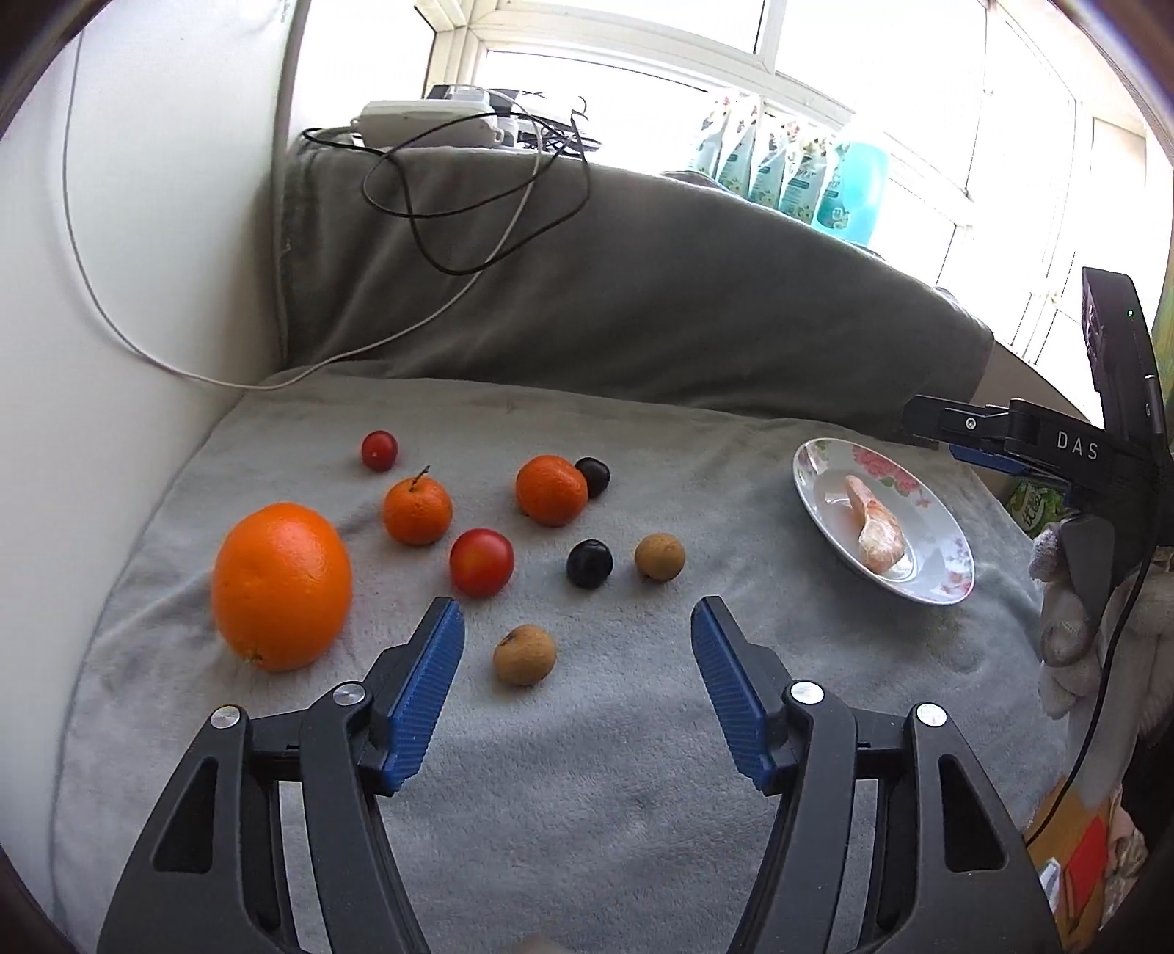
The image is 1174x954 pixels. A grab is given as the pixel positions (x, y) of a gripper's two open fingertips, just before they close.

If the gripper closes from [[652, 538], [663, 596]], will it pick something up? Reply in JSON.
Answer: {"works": true}

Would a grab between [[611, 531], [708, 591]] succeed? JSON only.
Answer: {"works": true}

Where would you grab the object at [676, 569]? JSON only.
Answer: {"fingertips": [[616, 528], [698, 602]]}

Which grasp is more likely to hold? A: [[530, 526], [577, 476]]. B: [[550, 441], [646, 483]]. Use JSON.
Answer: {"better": "A", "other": "misses"}

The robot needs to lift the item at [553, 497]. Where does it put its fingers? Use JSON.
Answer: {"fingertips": [[497, 489], [602, 508]]}

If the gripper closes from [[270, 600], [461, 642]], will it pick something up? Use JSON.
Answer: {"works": false, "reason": "finger_hits_object"}

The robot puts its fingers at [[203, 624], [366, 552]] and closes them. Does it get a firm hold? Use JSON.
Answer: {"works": true}

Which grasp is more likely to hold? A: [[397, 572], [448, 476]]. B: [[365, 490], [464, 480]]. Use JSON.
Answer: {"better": "A", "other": "misses"}

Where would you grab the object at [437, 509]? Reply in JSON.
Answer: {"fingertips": [[365, 523], [472, 512]]}

